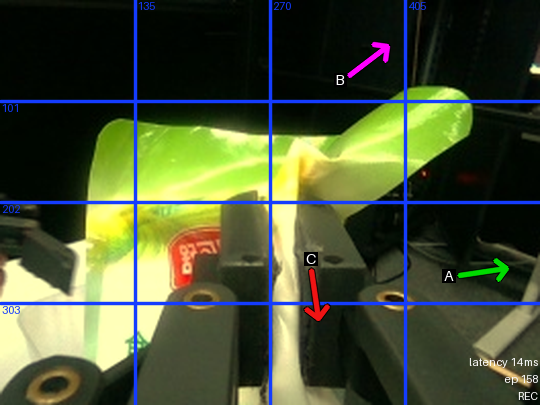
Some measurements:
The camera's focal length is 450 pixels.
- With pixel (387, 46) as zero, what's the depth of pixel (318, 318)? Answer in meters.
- Roughly -1.45 metres.
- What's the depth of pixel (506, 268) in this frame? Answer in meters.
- Roughly 1.99 metres.
